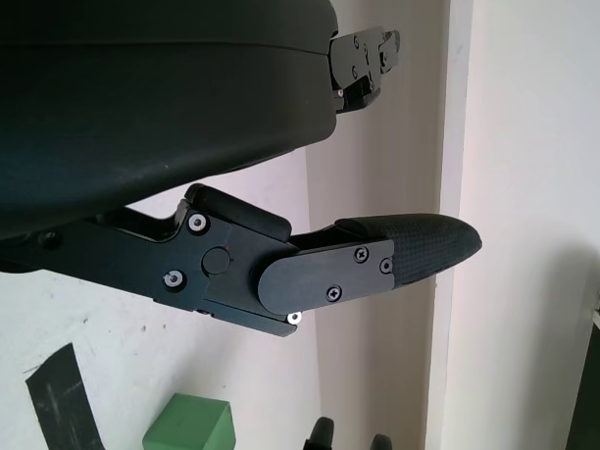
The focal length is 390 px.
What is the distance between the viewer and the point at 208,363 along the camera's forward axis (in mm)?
318

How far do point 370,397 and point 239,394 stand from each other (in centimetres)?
37.6

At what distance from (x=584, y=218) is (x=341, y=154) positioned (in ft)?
0.997

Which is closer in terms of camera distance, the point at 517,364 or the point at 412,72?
the point at 412,72

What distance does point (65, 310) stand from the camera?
18.9 cm

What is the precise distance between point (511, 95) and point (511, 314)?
0.995ft

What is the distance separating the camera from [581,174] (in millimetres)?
436

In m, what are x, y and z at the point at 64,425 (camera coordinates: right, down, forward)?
(-0.118, 0.100, 0.192)

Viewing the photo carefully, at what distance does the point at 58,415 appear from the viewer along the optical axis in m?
0.189

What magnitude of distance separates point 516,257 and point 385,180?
0.198 meters

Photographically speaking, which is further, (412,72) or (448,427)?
(448,427)

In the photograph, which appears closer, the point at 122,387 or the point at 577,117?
the point at 122,387

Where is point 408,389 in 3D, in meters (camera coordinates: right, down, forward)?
(0.182, 0.277, 0.646)

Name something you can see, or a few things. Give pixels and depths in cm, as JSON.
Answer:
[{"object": "green block", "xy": [190, 431], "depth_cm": 24.7}]

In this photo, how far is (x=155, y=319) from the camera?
253 mm

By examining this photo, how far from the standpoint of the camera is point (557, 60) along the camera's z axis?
39.0 centimetres

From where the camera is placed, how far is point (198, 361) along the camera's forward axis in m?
0.305

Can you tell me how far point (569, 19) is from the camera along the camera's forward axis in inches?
14.65
